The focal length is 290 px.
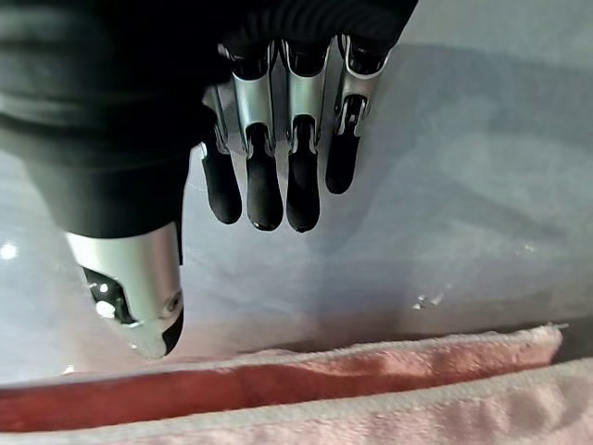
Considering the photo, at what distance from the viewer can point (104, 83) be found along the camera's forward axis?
4.3cm

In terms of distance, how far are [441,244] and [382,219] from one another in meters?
0.044

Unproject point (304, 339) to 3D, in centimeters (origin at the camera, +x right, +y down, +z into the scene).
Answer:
(1.6, 7.5, 21.3)

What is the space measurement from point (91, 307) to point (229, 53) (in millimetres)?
183

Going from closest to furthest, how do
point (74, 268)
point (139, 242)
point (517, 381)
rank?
point (139, 242) → point (517, 381) → point (74, 268)

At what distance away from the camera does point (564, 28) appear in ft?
0.438

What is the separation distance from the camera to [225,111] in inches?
5.13

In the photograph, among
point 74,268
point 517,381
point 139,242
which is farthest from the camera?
point 74,268

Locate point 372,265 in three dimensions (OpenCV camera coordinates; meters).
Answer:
(0.059, 0.019, 0.189)

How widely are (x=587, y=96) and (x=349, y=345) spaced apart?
0.200 m

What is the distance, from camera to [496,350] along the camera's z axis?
0.159 meters

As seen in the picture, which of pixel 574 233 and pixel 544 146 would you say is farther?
pixel 574 233

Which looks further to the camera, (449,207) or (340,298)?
(340,298)

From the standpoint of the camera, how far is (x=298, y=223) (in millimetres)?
148

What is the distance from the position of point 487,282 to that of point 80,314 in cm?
27.5

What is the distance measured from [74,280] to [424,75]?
0.230 m

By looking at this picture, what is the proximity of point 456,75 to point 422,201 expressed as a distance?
64mm

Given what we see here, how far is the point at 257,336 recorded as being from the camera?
21.0cm

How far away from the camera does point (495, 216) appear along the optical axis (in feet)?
0.578

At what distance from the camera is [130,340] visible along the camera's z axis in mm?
92

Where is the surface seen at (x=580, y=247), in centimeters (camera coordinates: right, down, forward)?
(19.4, 0.7, 18.8)

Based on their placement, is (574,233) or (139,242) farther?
(574,233)

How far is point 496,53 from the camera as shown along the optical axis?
0.138 metres
